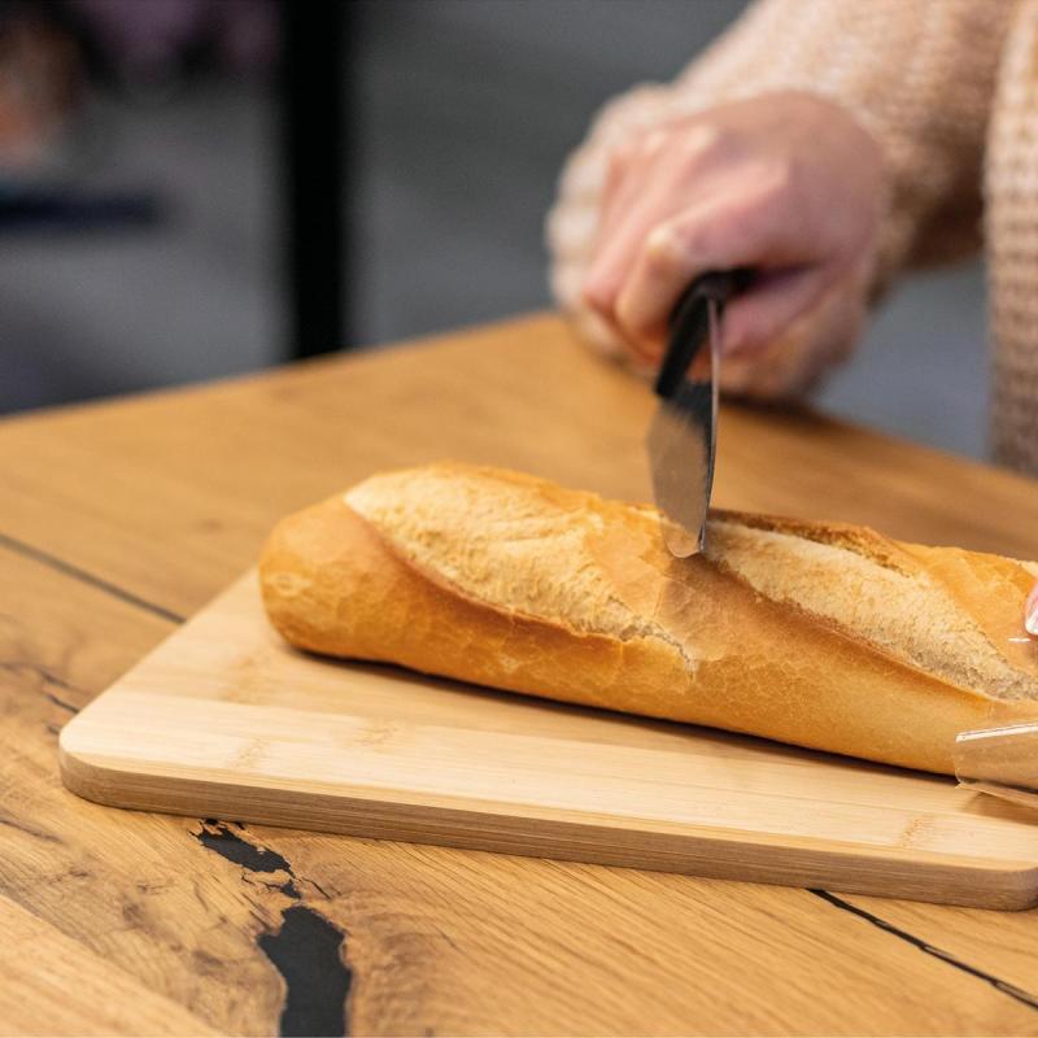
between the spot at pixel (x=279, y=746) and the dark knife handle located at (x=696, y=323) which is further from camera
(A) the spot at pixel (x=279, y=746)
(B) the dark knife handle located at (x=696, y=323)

B

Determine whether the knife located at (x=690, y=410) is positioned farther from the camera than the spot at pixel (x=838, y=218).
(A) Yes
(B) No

B

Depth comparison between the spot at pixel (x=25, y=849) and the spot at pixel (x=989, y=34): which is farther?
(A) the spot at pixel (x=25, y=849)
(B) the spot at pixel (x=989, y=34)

B

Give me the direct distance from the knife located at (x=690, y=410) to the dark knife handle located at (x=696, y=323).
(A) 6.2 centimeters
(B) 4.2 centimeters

A

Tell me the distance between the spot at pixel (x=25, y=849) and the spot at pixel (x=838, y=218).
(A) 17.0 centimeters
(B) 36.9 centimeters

B

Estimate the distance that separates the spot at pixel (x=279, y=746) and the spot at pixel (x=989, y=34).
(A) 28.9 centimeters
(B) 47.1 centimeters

B

